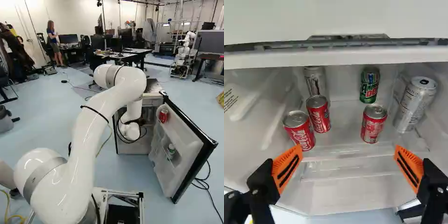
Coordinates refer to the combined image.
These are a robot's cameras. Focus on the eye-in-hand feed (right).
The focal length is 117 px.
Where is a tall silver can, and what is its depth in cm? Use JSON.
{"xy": [415, 105], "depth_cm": 27.9}
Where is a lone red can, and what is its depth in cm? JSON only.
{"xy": [374, 124], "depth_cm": 27.5}
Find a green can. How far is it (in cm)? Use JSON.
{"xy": [369, 85], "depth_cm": 39.8}
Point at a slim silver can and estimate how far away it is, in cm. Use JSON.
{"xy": [315, 81], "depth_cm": 34.4}
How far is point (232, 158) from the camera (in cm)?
16.9
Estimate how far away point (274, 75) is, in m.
0.283
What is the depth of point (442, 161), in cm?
28.1
